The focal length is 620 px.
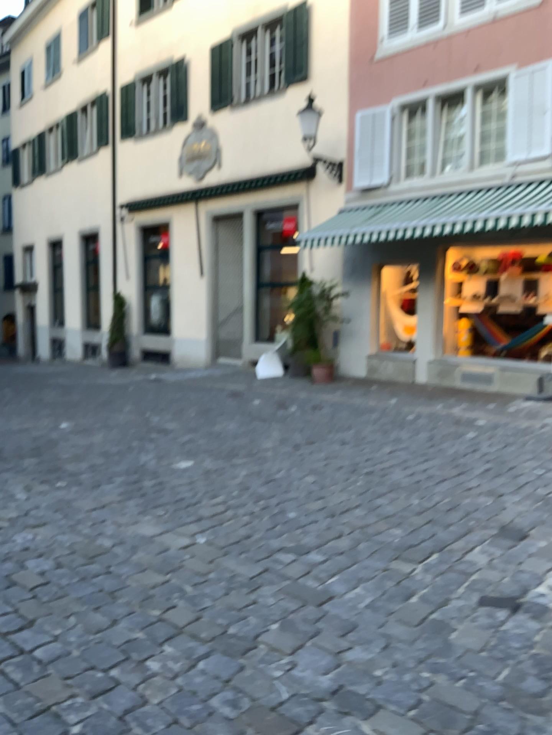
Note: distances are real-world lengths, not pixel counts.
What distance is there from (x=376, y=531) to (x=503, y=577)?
776 mm

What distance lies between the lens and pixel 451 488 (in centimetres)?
440

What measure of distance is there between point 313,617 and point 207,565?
680 mm

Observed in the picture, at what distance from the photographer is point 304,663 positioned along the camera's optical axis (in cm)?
222

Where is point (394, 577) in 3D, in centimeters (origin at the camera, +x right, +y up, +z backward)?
(57, -104, -296)

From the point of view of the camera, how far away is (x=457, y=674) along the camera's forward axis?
219 cm

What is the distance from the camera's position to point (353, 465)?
16.3 feet

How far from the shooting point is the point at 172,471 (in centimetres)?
469

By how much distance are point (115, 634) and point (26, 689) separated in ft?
1.37

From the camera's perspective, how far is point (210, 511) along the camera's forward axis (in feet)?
12.5

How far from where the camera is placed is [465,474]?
188 inches

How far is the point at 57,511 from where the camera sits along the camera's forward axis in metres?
3.70

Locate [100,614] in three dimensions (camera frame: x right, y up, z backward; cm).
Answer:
(-71, -104, -251)

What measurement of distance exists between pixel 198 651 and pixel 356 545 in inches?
50.5

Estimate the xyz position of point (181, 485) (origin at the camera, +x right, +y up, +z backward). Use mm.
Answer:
(-656, -883, -4340)

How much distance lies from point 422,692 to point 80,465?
3.32 m

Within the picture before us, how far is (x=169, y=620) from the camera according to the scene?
2.49 m
